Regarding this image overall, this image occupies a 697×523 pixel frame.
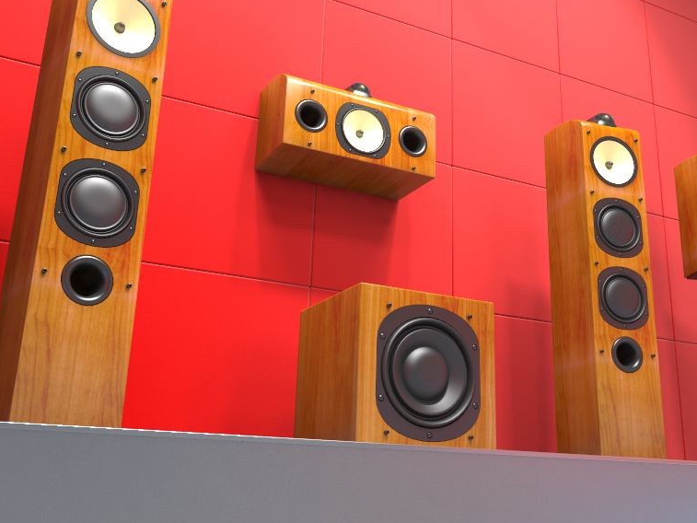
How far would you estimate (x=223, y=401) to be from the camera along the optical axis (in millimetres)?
2245

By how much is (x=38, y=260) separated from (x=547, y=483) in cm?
110

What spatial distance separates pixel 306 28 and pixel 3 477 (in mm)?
1802

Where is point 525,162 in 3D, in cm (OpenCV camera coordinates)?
(64, -36, 293)

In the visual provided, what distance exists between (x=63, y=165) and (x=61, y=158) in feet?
0.04

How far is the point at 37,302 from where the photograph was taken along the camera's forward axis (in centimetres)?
156

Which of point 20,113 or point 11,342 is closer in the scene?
point 11,342

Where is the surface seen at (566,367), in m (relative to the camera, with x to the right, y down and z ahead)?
(0.63, 0.31, 2.33)

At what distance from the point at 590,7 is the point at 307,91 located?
159 cm

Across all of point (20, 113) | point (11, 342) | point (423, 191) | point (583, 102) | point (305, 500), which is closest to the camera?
point (305, 500)

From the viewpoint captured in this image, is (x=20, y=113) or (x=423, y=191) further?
(x=423, y=191)

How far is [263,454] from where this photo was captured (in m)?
1.44

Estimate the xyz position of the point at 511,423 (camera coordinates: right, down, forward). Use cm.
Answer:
(53, 52, 264)

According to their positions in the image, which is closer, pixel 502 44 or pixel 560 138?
pixel 560 138

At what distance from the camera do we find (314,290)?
8.01 feet

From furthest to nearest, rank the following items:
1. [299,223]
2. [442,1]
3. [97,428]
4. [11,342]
[442,1], [299,223], [11,342], [97,428]

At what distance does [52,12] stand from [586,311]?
1566 mm

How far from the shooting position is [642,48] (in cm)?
339

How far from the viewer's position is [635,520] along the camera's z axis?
1.77 meters

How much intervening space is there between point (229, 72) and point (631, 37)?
183cm

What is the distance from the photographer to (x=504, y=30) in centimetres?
305

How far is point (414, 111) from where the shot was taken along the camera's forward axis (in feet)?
8.13

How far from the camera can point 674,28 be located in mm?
3517
